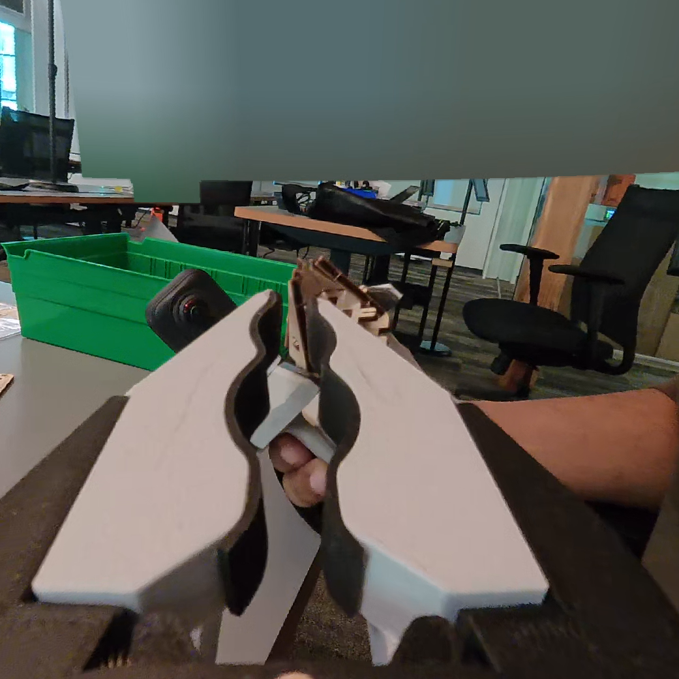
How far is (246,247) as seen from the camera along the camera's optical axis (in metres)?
3.554

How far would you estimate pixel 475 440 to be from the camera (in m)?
0.088

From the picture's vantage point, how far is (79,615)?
0.194 ft

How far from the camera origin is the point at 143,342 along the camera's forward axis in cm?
51.5

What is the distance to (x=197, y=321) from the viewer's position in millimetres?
293

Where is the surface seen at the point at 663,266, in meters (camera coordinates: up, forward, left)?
(0.483, 3.686, -2.136)

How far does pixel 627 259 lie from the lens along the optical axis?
1908mm

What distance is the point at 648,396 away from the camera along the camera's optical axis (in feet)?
1.263

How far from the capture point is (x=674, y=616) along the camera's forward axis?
65mm

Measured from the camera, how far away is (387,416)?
0.092m
